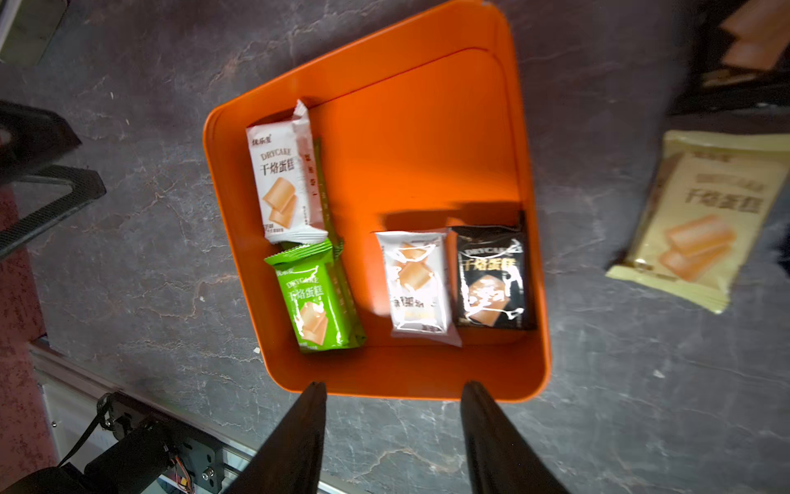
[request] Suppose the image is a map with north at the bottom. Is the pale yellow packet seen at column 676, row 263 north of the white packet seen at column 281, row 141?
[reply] yes
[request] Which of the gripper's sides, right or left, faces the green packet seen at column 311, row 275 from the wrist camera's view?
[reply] left
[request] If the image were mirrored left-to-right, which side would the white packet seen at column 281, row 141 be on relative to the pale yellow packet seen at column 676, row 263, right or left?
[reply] right
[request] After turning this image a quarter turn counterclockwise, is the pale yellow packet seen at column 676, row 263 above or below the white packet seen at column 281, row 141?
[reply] above
